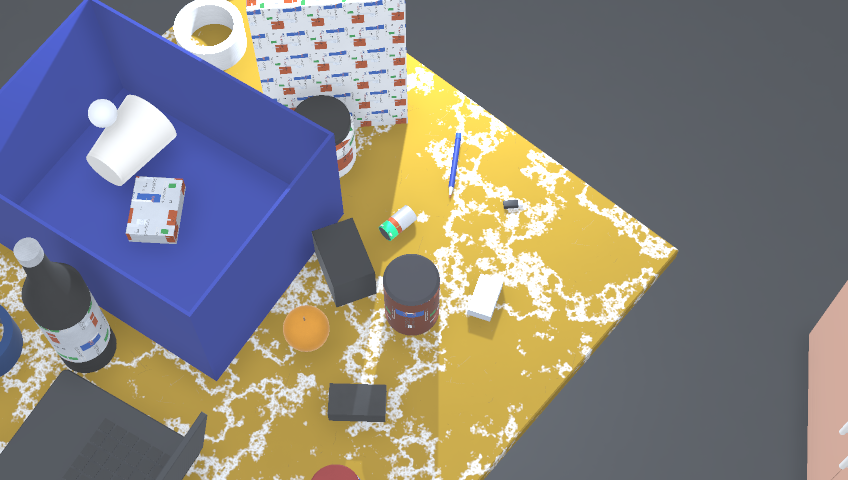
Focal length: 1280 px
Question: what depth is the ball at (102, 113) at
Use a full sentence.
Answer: In this image, the depth of the ball at (102, 113) is roughly 1.77 m.

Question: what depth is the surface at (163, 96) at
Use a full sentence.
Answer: In this image, the depth of the surface at (163, 96) is roughly 1.85 m.

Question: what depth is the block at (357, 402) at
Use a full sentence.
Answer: In this image, the depth of the block at (357, 402) is roughly 1.67 m.

